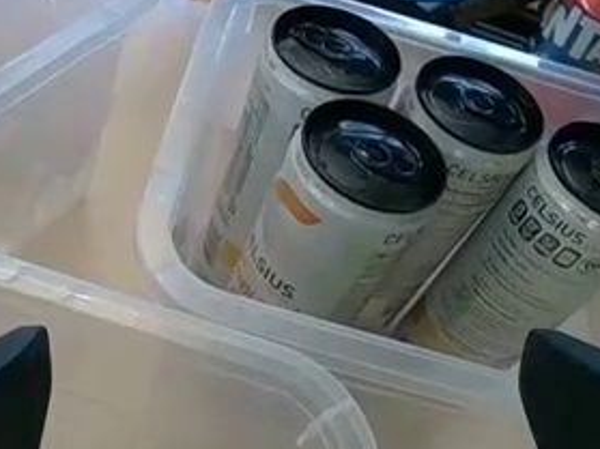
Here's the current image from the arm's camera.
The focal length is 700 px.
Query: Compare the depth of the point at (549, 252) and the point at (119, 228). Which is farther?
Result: the point at (119, 228)
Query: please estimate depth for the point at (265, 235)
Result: 27.6 cm
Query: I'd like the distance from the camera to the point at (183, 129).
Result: 26.8 cm
